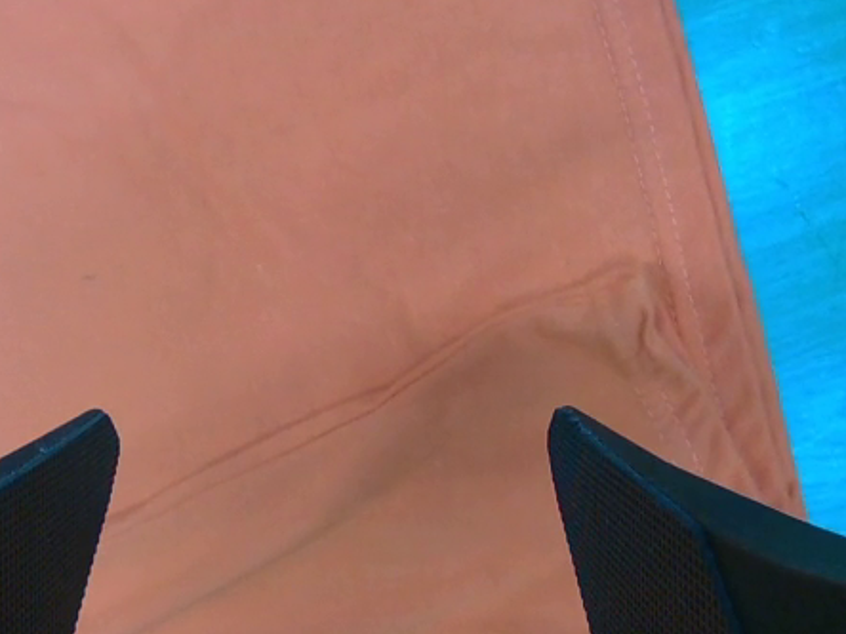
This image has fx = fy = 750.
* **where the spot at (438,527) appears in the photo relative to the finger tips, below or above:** below
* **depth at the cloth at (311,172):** 9 inches
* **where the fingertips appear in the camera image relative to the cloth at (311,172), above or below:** below
